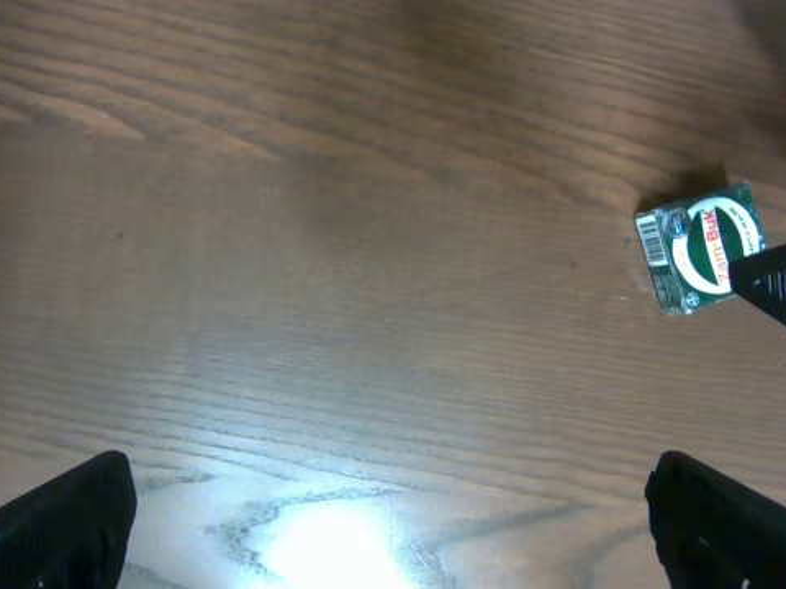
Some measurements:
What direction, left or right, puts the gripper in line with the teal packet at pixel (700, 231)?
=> right
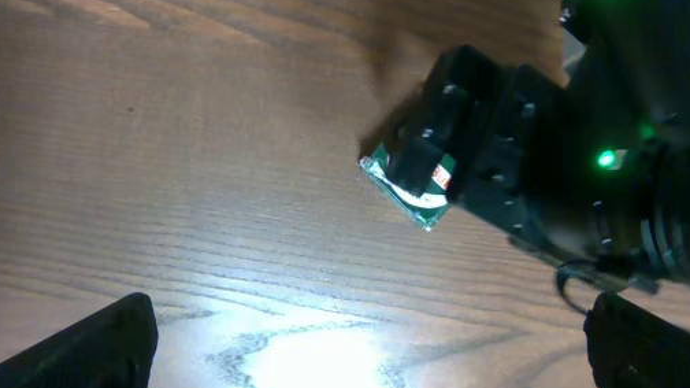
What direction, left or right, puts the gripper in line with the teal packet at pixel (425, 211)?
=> right
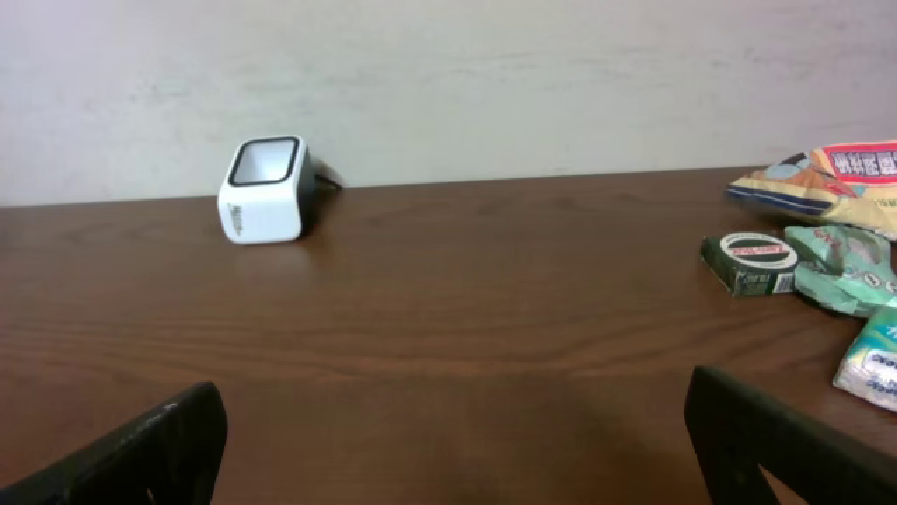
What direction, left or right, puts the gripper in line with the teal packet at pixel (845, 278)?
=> right
